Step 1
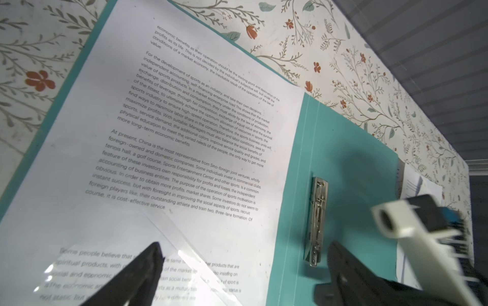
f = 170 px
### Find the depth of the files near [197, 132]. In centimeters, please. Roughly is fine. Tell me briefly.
Roughly 17 cm.

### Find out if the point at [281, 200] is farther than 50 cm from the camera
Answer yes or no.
no

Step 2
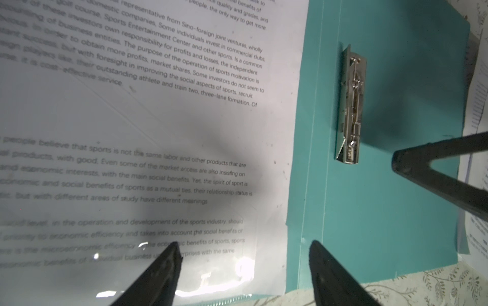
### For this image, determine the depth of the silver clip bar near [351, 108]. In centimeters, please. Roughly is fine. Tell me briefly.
Roughly 16 cm from the viewpoint.

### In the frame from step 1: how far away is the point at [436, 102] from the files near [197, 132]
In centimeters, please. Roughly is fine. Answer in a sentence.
It's about 65 cm.

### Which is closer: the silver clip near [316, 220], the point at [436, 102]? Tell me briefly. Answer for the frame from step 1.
Should be the silver clip near [316, 220].

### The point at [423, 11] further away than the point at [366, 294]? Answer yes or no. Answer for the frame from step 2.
yes

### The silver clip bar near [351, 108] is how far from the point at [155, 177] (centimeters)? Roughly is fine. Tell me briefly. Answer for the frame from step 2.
Best guess: 17 cm.

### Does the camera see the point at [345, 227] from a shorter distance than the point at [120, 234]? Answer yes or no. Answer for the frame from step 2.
no

